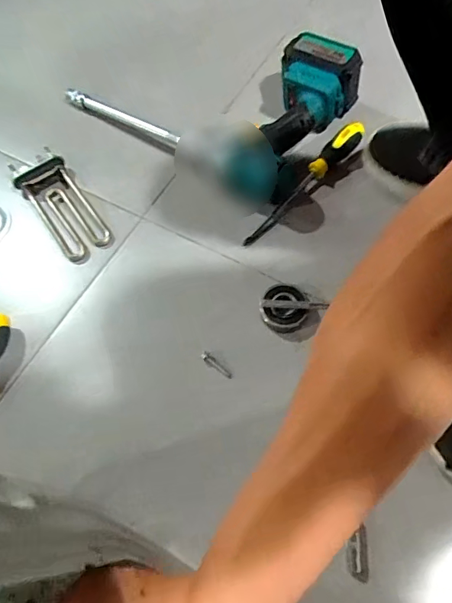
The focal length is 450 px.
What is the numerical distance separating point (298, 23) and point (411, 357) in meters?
0.83

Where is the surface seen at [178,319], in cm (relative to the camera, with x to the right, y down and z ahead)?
(-5.8, 2.3, 54.6)

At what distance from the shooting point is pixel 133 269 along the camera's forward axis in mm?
583

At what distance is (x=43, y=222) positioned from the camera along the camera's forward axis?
61.5cm

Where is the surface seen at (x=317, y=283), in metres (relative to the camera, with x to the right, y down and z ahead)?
(0.117, -0.023, 0.564)

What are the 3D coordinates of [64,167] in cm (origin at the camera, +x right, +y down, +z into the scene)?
(-22.5, -18.6, 64.8)

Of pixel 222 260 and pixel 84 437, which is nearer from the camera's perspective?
pixel 84 437

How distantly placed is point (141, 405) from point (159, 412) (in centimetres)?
2.2

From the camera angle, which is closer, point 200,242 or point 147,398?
point 147,398

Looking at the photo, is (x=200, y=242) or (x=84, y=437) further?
(x=200, y=242)

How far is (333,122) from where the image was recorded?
643mm

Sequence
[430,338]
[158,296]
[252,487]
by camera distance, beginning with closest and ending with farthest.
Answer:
[430,338] → [252,487] → [158,296]

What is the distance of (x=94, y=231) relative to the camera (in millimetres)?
605

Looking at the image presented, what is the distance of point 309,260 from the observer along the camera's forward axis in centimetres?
57.7

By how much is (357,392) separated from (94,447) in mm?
375

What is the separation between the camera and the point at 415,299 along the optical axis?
19.6 cm

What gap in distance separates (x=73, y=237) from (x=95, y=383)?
0.20 metres

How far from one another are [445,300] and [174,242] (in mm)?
444

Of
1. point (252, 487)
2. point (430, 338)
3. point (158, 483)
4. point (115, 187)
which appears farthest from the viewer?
point (115, 187)

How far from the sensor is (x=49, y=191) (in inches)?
25.01

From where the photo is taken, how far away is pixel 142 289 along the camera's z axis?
1.864 feet

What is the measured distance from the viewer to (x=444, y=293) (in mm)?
194

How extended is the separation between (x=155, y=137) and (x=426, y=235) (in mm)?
543
